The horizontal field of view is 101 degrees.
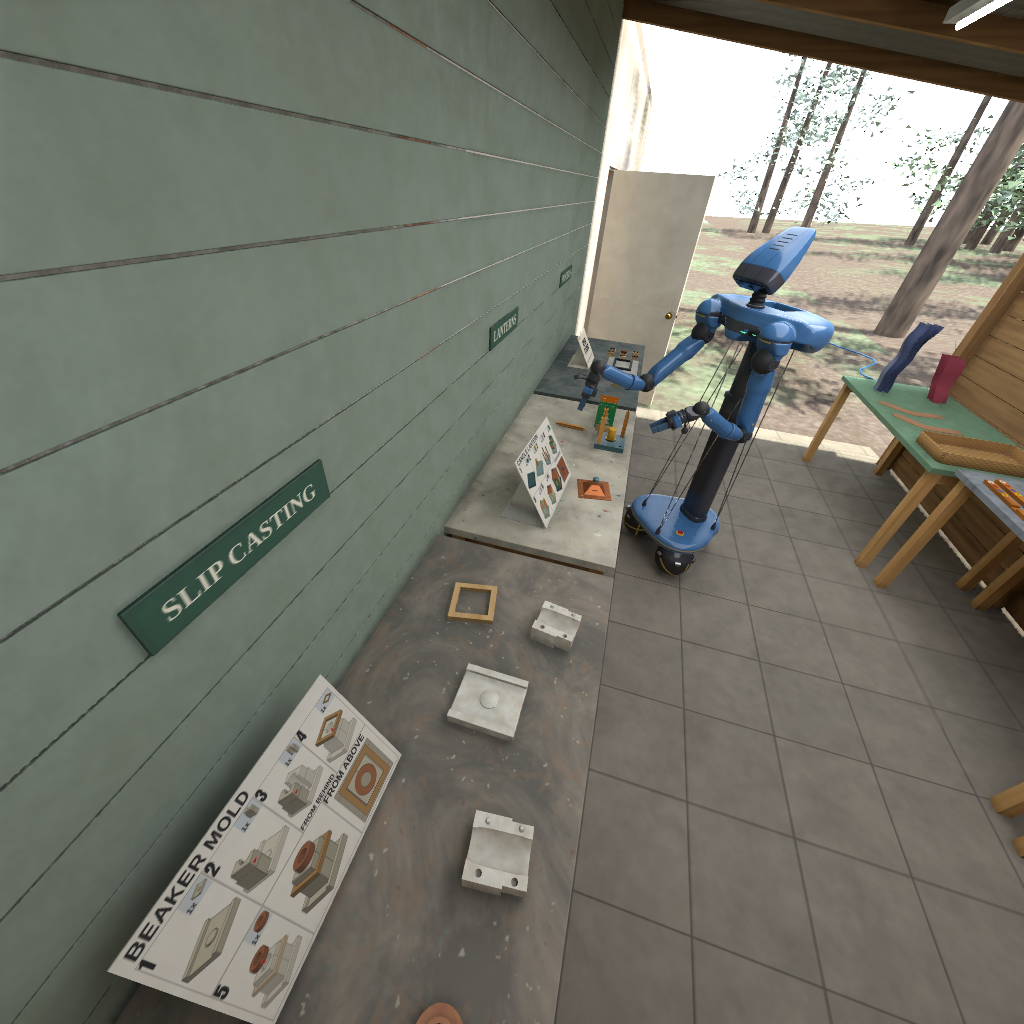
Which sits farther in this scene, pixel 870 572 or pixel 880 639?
pixel 870 572

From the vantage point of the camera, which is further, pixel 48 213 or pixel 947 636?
pixel 947 636

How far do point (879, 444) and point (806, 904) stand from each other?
4570 mm

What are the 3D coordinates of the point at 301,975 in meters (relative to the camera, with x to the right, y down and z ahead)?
(-0.352, 0.775, 0.704)

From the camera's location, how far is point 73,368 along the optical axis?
0.430m

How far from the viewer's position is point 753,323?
189.7cm

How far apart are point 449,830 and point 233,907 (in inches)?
14.90

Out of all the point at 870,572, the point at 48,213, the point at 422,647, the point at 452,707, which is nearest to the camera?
the point at 48,213

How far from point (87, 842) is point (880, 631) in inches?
129.84

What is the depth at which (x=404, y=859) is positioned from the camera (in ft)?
2.728

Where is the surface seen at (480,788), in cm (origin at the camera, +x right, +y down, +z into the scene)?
(-7.0, 61.4, 93.6)

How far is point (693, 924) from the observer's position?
1.410m

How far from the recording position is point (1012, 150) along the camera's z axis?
6354 millimetres

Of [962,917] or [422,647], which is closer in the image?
[422,647]

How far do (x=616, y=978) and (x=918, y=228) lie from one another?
124.004 ft

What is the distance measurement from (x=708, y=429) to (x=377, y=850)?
14.826 ft

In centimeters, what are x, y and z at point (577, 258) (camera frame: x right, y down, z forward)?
(50.5, -195.3, 324.7)

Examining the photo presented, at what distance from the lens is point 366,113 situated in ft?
2.450

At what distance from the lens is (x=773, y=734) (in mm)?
1930

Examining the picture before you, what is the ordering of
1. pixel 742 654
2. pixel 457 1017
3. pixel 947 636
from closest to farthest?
pixel 457 1017, pixel 742 654, pixel 947 636

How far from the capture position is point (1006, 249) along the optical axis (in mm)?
23904

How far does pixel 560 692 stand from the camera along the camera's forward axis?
1125mm

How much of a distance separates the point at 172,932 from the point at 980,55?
4775 mm
